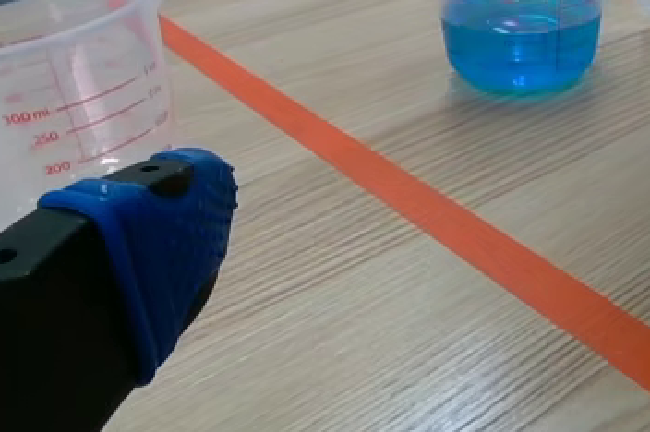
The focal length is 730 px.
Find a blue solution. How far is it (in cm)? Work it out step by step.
Pixel: (517, 37)
Opposite edges: (445, 39), (597, 39)
Size in pixels = 597 - 445 = 152 px
Real size ≈ 7.2 cm
Depth = focal length · real size / size in pixels = 730 · 7.2 / 152 = 34.6 cm
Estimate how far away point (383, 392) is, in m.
0.196
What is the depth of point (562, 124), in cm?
32.3
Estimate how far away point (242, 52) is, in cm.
43.0
